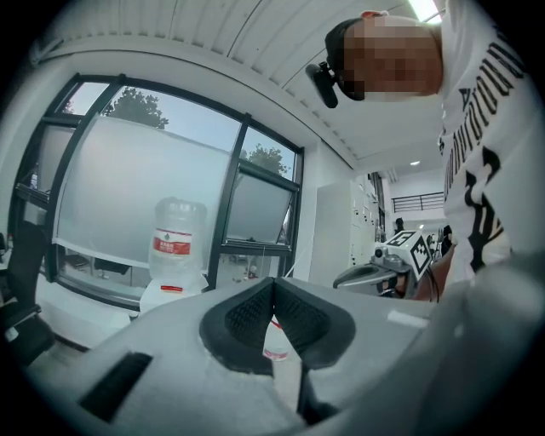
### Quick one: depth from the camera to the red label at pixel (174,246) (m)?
The distance from the camera to the red label at pixel (174,246) is 0.49 m.

